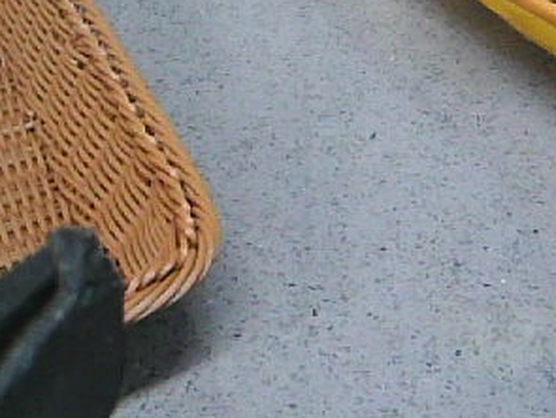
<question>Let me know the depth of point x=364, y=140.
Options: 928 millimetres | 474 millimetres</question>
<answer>474 millimetres</answer>
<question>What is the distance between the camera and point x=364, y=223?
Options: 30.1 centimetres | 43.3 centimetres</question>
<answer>43.3 centimetres</answer>
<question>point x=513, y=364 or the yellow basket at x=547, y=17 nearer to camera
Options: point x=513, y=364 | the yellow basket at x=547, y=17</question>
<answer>point x=513, y=364</answer>
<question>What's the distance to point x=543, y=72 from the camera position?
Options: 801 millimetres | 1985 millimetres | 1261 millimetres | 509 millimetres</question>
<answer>509 millimetres</answer>
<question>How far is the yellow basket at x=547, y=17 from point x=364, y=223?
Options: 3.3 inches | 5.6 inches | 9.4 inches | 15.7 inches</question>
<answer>5.6 inches</answer>
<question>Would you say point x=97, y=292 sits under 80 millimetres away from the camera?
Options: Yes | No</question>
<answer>No</answer>
